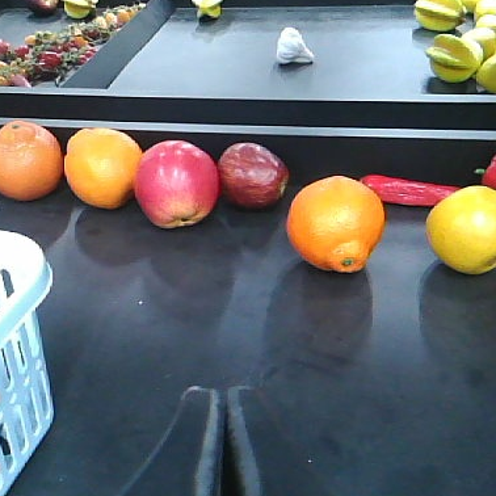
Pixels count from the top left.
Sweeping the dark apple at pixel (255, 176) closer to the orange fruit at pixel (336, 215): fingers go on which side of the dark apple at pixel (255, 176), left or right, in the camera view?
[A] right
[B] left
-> B
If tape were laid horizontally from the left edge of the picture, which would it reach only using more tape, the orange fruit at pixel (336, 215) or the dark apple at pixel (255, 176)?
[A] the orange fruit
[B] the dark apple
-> A
